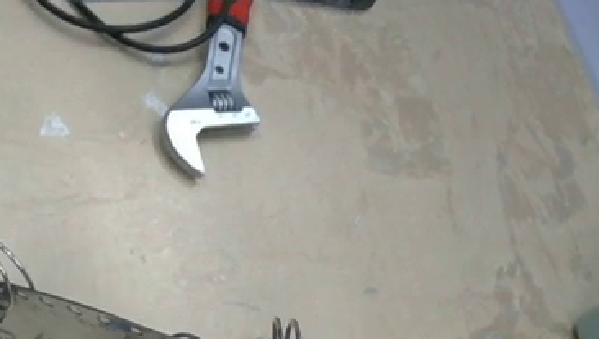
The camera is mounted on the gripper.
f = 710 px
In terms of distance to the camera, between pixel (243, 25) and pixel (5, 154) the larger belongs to pixel (243, 25).
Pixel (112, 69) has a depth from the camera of 48 cm.
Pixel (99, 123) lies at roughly 46 cm from the camera.
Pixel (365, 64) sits 59 cm from the camera.
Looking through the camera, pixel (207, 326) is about 43 cm away.
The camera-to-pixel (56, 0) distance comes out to 48 cm.
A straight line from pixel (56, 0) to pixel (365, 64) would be 24 cm long.
